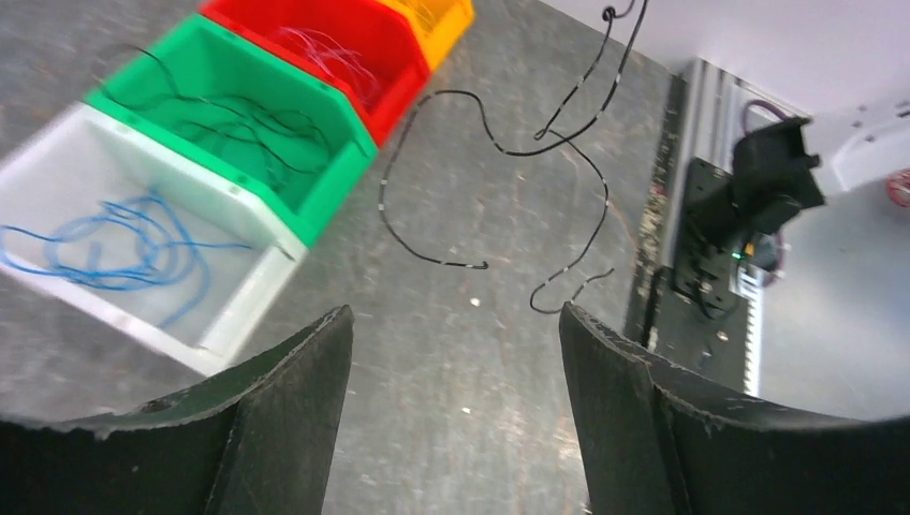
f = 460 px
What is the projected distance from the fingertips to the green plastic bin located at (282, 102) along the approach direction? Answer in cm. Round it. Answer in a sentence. The axial distance from the jaws to the green plastic bin located at (282, 102) is 30 centimetres.
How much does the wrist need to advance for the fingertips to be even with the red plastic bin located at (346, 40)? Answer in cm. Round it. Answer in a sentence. The remaining forward travel before the fingers are even with the red plastic bin located at (346, 40) is 41 centimetres.
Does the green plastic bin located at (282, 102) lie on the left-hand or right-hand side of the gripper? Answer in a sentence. Relative to the gripper, the green plastic bin located at (282, 102) is on the left.
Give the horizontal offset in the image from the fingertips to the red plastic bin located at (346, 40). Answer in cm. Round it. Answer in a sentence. The side-to-side move that centers the gripper on the red plastic bin located at (346, 40) is 12 centimetres to the left.
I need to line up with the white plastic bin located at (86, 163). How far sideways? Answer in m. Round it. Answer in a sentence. The arm's lateral step to align the jaws with the white plastic bin located at (86, 163) is 0.28 metres to the left.
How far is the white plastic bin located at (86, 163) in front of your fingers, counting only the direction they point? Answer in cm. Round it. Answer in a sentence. Projected onto the approach axis, the distance from the fingertips to the white plastic bin located at (86, 163) comes to 19 centimetres.
